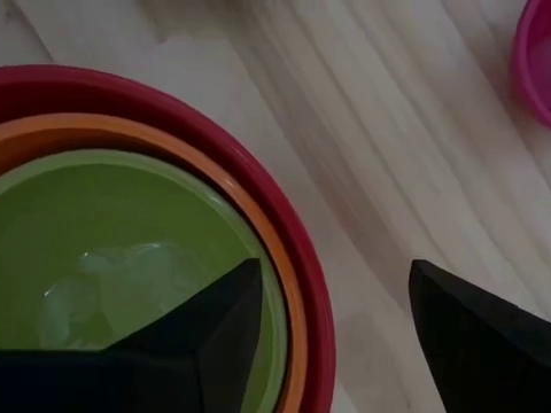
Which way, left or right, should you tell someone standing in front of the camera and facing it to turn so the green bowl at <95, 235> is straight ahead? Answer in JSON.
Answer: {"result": "right"}
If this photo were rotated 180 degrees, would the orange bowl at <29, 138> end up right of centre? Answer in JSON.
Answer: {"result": "yes"}
